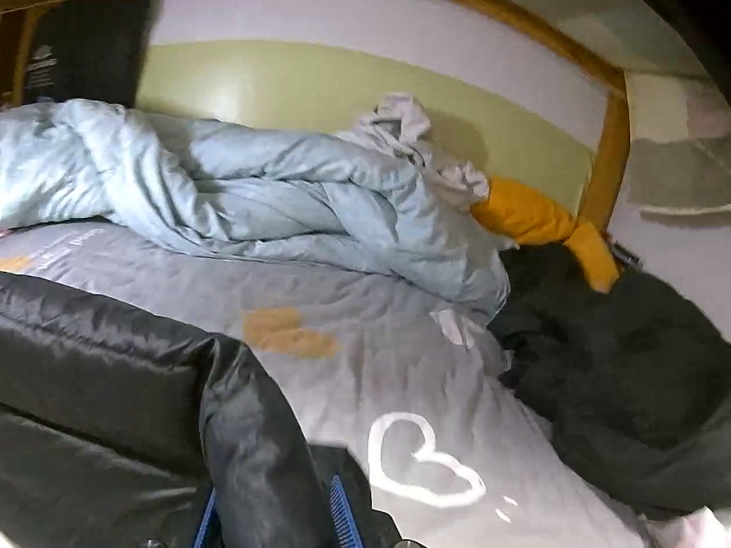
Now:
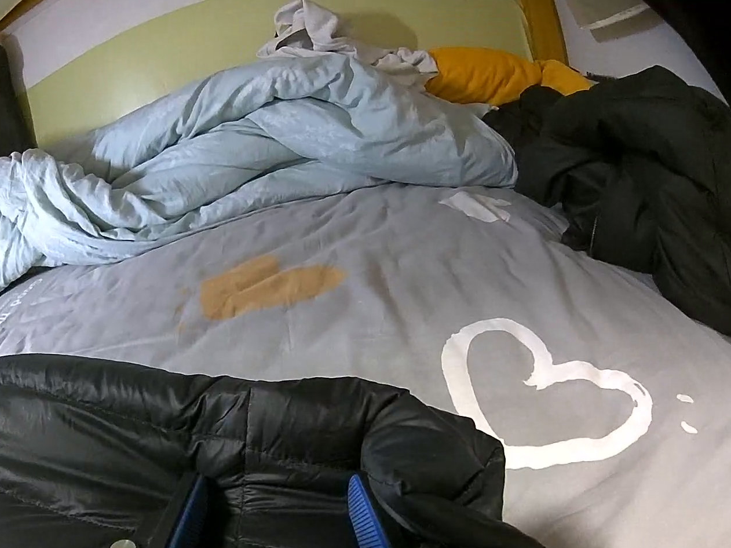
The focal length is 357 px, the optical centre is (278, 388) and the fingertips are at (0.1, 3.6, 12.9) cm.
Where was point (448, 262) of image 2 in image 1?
[407, 366]
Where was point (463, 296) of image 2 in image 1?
[403, 395]
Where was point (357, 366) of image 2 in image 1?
[326, 412]
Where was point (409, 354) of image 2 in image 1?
[356, 416]
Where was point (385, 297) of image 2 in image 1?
[357, 376]
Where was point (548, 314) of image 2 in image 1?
[450, 423]
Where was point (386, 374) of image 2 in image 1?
[340, 422]
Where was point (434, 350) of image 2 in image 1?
[371, 419]
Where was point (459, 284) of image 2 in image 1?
[405, 385]
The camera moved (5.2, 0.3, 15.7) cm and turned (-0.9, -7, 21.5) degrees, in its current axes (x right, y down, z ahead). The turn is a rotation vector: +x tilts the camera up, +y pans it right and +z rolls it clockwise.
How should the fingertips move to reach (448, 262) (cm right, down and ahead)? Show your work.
Match in image 1: (407, 366)
Lens distortion: too large to triangulate
Estimated depth ≈ 26.9 cm
Right of the camera ≈ 14.7 cm
Down from the camera ≈ -10.9 cm
Offset = (right, down, depth) - fingertips = (14.7, -10.9, 26.9) - (0.1, 3.6, 12.9) = (14.6, -14.5, 14.0) cm
Would closing now pinch that exact spot? no
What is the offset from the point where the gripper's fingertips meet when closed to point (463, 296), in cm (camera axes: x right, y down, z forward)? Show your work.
Match in image 1: (403, 395)
Lens distortion: too large to triangulate
Estimated depth ≈ 22.7 cm
Right of the camera ≈ 13.4 cm
Down from the camera ≈ -6.6 cm
Offset = (right, down, depth) - fingertips = (13.4, -6.6, 22.7) - (0.1, 3.6, 12.9) = (13.3, -10.2, 9.8) cm
Would closing now pinch that exact spot? no
